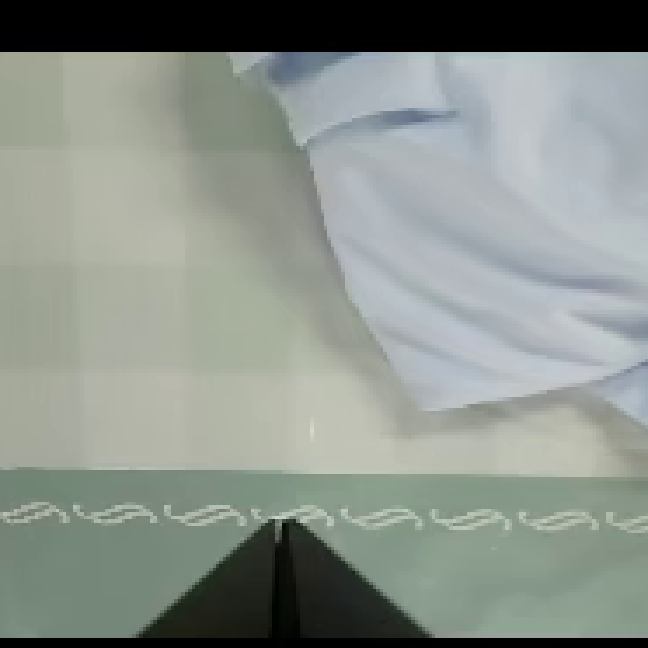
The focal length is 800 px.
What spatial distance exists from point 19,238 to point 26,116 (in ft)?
0.145

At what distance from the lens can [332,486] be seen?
0.332 m

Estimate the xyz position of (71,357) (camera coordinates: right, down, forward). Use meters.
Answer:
(-0.100, 0.013, 0.312)

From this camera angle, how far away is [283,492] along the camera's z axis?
0.331 metres

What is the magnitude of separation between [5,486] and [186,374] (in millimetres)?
91

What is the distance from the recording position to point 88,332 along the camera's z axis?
1.017ft

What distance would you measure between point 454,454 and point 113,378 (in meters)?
0.144

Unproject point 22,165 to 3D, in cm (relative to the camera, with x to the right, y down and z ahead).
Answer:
(-11.1, -5.8, 29.3)

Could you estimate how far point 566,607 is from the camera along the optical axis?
13.85 inches

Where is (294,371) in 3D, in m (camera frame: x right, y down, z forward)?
(-0.012, 0.019, 0.320)

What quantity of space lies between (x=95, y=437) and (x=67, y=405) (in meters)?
0.017

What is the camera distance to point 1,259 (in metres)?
0.300

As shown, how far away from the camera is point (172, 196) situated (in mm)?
300

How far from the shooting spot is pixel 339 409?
32.5 cm

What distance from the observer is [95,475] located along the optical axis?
0.323 metres

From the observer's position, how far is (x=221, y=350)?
31.6 centimetres

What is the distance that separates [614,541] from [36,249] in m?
0.268

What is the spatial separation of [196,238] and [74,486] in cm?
11.6
